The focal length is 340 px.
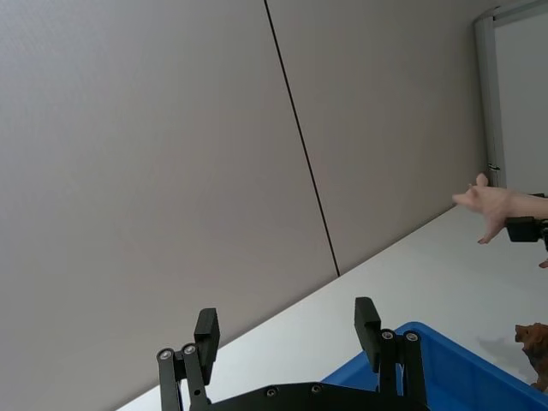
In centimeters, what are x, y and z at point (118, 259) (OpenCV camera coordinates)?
(-20.2, 7.5, 43.3)

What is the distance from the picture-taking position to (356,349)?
1.418ft

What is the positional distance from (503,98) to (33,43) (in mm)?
760

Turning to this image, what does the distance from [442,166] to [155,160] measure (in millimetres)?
557

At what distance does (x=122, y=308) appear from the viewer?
1.455 feet

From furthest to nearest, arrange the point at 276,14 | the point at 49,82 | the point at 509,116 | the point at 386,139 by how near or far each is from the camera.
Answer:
1. the point at 509,116
2. the point at 386,139
3. the point at 276,14
4. the point at 49,82

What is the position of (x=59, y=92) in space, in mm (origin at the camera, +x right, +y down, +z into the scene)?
(-246, -124, 381)

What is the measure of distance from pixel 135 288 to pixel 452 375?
1.251 feet

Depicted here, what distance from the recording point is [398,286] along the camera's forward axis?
527 mm

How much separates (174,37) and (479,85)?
62.2 cm

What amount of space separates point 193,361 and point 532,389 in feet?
0.885

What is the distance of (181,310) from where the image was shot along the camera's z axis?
18.91 inches

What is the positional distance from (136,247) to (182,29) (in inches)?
11.40

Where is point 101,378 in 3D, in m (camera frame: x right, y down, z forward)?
(-0.230, 0.235, 0.441)

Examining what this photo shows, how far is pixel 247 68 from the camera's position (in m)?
0.477

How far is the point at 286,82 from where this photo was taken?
0.509m

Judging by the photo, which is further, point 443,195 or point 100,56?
point 443,195

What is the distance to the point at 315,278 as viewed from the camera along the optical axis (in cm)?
58.1

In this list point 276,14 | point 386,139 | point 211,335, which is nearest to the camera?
point 211,335

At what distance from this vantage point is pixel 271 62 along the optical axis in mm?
492

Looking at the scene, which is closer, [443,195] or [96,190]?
[96,190]

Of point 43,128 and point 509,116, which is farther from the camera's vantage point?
point 509,116

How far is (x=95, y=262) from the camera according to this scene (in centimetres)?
42.1
